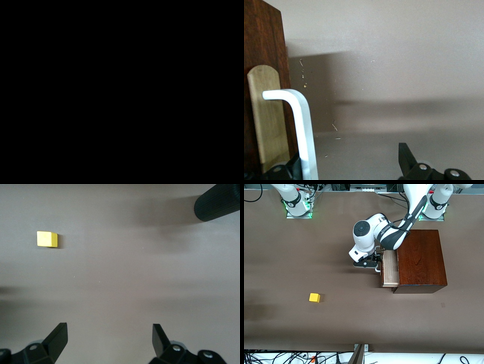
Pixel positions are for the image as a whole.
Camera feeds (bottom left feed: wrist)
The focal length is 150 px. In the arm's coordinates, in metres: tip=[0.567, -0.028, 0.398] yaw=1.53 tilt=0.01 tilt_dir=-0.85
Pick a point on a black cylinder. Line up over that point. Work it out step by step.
Black cylinder: at (219, 202)
Going straight down, the gripper lands at: (117, 277)
Gap right in the image ≈ 0.267 m
Gap up in the image ≈ 0.216 m
Image right, in the arm's axes = (cos(yaw), sin(yaw)) = (cos(1.53), sin(1.53)) = (0.041, 0.999)
Image up, in the arm's axes = (-sin(yaw), cos(yaw)) = (-0.999, 0.041)
Move = gap right · image right + gap up · image up = 0.267 · (0.041, 0.999) + 0.216 · (-0.999, 0.041) = (-0.205, 0.276) m
New position = tip + move = (0.567, -0.028) + (-0.205, 0.276) = (0.362, 0.248) m
Length of the move = √((-0.205)² + 0.276²) = 0.344 m
Already lined up (within 0.02 m)? 0.344 ≥ 0.02, so no
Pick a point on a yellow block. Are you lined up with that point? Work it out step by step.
Yellow block: at (47, 239)
Going straight down, the gripper lands at: (117, 277)
Gap right in the image ≈ -0.235 m
Gap up in the image ≈ 0.140 m
Image right, in the arm's axes = (cos(yaw), sin(yaw)) = (cos(1.53), sin(1.53)) = (0.041, 0.999)
Image up, in the arm's axes = (-sin(yaw), cos(yaw)) = (-0.999, 0.041)
Move = gap right · image right + gap up · image up = -0.235 · (0.041, 0.999) + 0.140 · (-0.999, 0.041) = (-0.149, -0.229) m
New position = tip + move = (0.567, -0.028) + (-0.149, -0.229) = (0.418, -0.257) m
Length of the move = √((-0.149)² + (-0.229)²) = 0.273 m
Lined up (within 0.02 m)? 0.273 ≥ 0.02, so no
